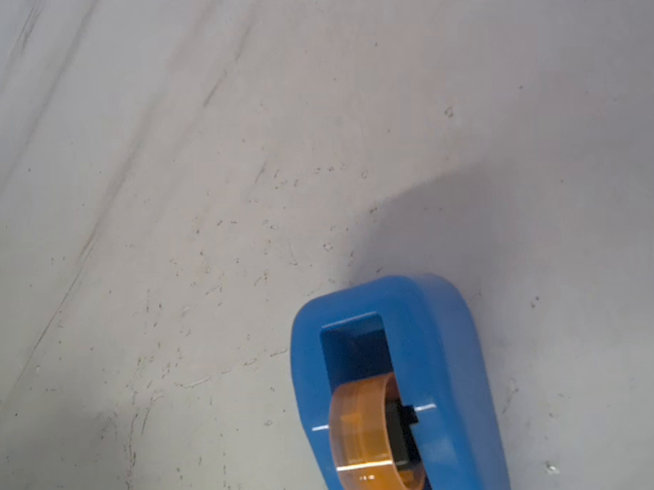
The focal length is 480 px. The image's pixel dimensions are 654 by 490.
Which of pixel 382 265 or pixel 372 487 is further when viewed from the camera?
pixel 382 265

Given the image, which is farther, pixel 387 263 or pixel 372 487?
pixel 387 263

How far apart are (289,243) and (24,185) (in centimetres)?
21.0

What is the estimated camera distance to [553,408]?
169 millimetres

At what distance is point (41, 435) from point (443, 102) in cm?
28.6

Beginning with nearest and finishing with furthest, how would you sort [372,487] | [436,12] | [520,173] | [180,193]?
[372,487] → [520,173] → [436,12] → [180,193]

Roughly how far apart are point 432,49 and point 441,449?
5.87 inches

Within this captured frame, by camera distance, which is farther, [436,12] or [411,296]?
[436,12]

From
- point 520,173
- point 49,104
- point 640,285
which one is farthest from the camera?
point 49,104

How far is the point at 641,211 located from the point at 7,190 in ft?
1.19

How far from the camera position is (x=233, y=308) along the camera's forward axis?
0.770ft

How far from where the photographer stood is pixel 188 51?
0.27m

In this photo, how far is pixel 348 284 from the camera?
210 millimetres

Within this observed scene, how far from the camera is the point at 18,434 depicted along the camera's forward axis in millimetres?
295

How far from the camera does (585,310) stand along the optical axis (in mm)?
169

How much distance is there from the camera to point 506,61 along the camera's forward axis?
0.637 feet

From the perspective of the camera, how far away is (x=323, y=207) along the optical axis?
0.22 m

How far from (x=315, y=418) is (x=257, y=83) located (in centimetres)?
15.9

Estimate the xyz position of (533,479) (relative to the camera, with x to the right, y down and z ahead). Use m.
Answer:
(0.075, 0.079, 0.169)

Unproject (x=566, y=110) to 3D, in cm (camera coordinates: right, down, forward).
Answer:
(8.8, -4.5, 18.2)

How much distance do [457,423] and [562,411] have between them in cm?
5.2

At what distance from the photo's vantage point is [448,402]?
0.463 ft

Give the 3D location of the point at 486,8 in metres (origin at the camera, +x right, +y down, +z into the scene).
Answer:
(0.064, -0.087, 0.201)
